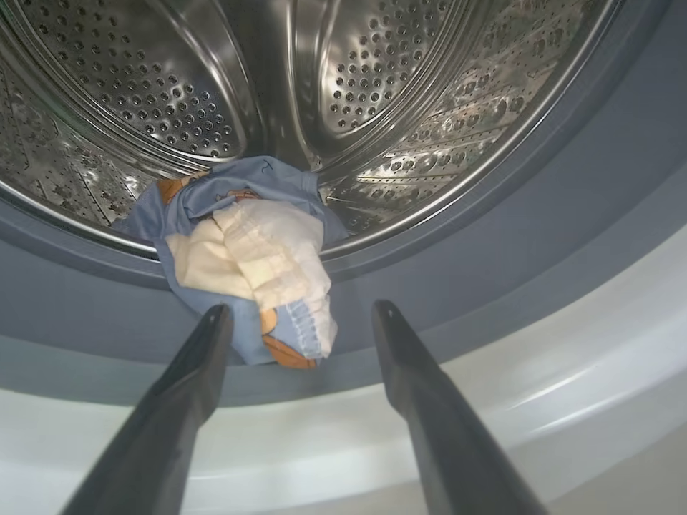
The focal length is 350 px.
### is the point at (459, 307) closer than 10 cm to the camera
Nope

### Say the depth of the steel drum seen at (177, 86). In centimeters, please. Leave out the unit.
38

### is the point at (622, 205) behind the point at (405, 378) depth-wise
Yep

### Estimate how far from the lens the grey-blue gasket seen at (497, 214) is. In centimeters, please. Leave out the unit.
17

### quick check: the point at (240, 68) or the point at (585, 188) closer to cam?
point at (585, 188)

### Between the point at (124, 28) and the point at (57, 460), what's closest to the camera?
point at (57, 460)

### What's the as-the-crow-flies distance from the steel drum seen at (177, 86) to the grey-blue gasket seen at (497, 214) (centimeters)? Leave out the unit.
37

